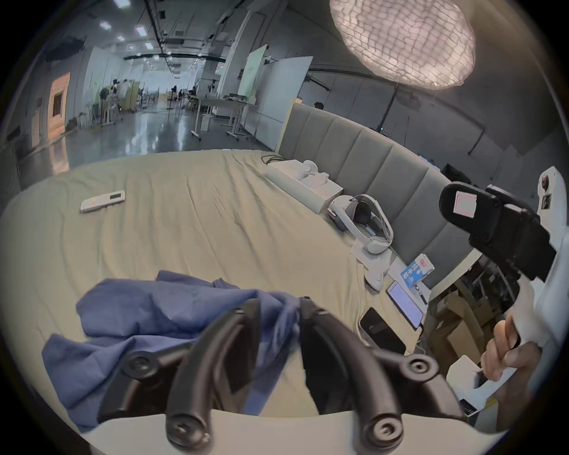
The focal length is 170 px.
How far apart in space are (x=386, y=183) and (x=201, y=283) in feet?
2.215

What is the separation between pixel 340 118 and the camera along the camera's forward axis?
65.3 cm

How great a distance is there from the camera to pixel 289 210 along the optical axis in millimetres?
552

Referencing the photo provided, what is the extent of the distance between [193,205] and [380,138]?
705 mm

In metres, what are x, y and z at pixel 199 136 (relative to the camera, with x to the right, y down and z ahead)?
(-1.435, -1.549, 2.342)

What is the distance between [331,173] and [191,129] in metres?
3.525

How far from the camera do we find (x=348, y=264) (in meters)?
0.445

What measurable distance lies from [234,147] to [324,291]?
269.1cm

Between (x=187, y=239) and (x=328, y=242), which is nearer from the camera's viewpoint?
(x=187, y=239)

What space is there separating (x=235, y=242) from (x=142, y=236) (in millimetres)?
223

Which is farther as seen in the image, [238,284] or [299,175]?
[299,175]

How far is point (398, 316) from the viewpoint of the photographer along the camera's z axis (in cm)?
35.1

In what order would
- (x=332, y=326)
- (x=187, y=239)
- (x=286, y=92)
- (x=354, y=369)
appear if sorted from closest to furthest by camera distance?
(x=354, y=369), (x=332, y=326), (x=187, y=239), (x=286, y=92)

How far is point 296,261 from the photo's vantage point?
0.398 metres

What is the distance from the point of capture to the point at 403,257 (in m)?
0.554

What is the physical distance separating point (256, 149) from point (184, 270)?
283.1cm

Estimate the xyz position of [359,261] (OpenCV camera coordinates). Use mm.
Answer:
(227, 99, 471)

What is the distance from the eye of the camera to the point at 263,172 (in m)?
0.721

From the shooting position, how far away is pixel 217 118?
4.202 metres

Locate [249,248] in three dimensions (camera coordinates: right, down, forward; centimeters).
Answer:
(-8.1, 4.7, 37.8)

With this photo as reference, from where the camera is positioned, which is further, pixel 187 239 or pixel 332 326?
pixel 187 239

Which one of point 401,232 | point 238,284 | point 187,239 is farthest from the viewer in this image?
point 401,232

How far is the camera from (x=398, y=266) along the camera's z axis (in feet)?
1.719
